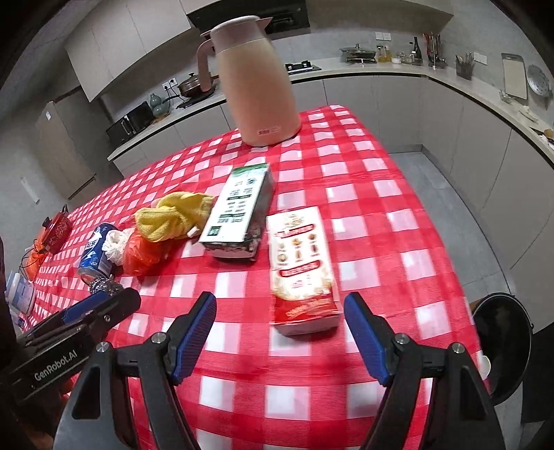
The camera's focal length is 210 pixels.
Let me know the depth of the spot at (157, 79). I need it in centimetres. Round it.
I'd say 142 cm.
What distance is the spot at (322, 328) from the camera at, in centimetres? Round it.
I'd say 15 cm.
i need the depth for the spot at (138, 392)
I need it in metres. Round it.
I'd estimate 0.15 m.
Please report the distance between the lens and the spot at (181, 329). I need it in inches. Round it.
About 3 in from the camera.
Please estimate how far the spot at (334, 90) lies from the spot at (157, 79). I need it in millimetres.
It's about 1717 mm.
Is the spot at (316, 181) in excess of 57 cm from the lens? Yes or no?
No.
